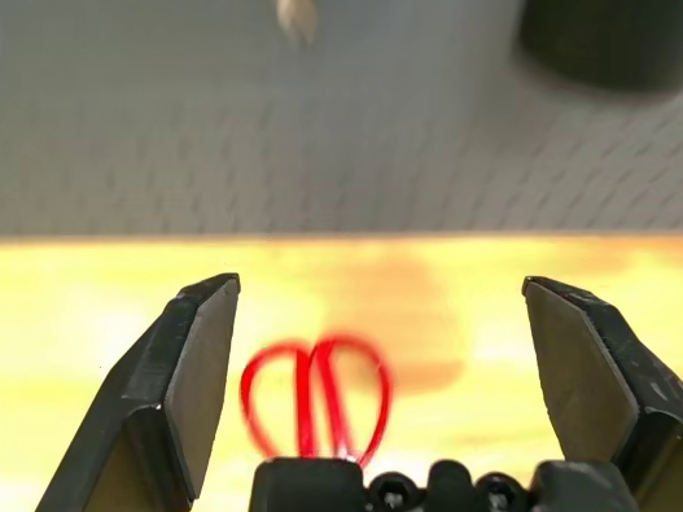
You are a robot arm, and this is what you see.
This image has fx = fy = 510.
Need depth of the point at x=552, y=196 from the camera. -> 0.349 metres
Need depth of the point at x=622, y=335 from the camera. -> 0.089 metres
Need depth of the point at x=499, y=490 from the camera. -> 0.061 metres
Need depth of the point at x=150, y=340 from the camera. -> 0.091 metres
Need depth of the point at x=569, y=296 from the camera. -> 0.103 metres
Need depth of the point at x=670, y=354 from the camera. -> 0.329 metres
